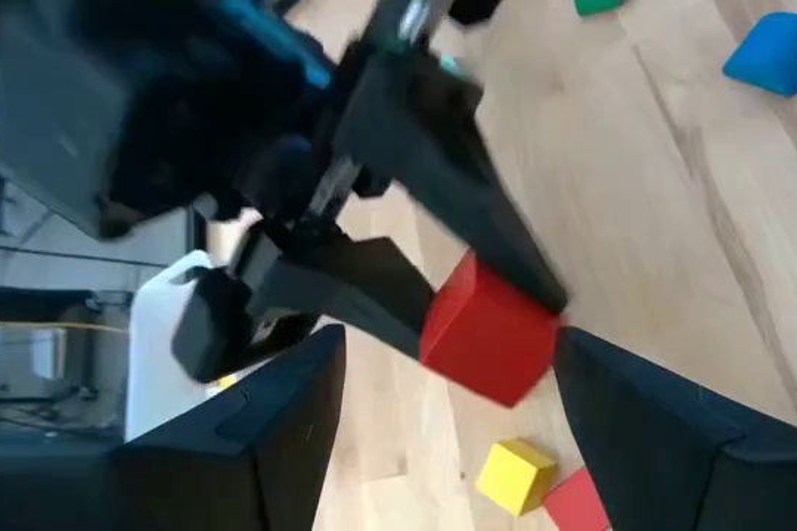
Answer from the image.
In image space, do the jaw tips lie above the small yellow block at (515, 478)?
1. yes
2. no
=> 1
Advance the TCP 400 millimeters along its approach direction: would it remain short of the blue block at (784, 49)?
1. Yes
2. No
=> 2
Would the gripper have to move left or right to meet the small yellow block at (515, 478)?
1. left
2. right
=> 2
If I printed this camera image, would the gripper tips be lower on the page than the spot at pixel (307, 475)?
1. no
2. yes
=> 1
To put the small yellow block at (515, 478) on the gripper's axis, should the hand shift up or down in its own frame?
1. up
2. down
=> 2
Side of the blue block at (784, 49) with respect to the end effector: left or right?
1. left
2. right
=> 2
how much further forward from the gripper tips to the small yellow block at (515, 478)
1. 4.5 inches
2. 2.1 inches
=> 1
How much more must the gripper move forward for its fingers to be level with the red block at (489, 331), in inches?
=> 0.6 inches
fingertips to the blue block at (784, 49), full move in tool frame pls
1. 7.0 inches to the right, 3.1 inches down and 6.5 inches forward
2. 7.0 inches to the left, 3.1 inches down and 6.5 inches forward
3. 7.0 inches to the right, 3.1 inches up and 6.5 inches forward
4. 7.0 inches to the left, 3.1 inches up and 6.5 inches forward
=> 3
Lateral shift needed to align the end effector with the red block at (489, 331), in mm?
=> 10 millimeters to the right
